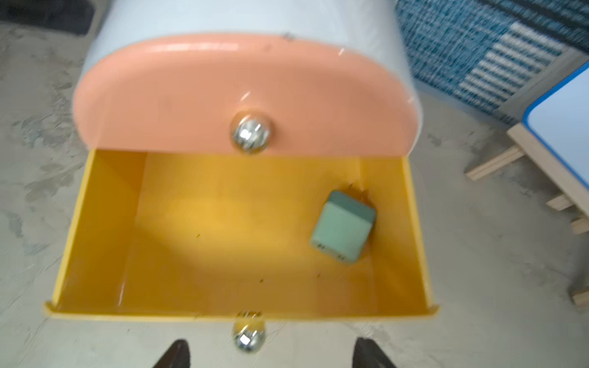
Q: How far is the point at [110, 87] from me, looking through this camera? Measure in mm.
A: The point at [110, 87] sits about 134 mm away.
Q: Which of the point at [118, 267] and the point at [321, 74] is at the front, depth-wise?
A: The point at [321, 74], I think.
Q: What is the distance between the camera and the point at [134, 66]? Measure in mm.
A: Depth: 125 mm.
